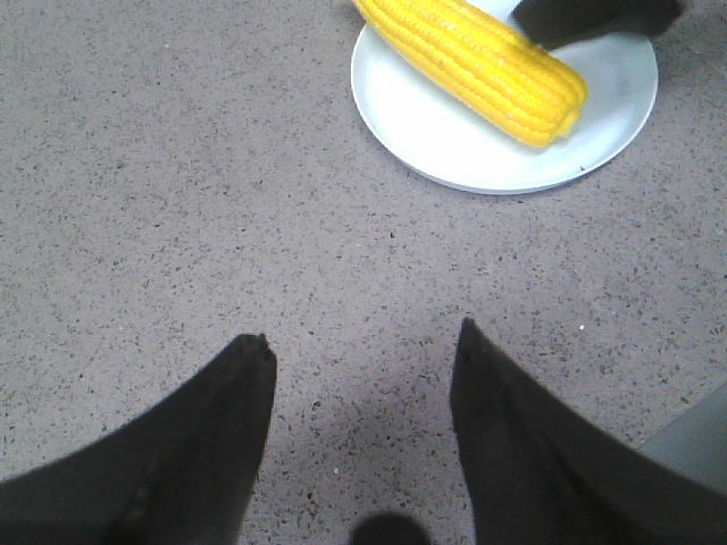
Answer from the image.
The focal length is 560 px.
1. Is the spot at pixel [439, 521] nearer the camera than the spot at pixel [477, 51] is? Return JSON.
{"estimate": true}
2. how about the spot at pixel [289, 23], is it farther than 20 centimetres from the camera
Return JSON.
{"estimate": true}
3. I'm wondering how far the spot at pixel [439, 521] is from the spot at pixel [289, 23]. Give it in cm. Return JSON.
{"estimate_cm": 33.6}
4. Is the spot at pixel [688, 282] farther from the camera than the spot at pixel [609, 107]? Return JSON.
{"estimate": false}
